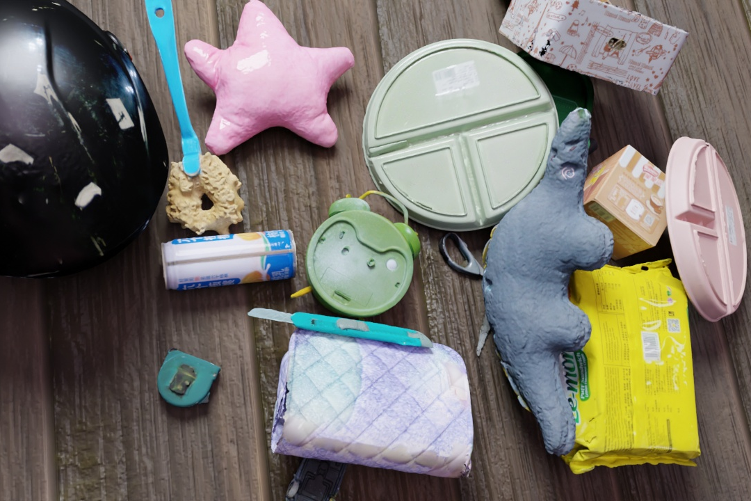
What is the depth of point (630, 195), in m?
0.755
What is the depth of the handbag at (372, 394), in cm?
64.4
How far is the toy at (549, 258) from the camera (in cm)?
69.0
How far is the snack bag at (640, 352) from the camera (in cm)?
72.1
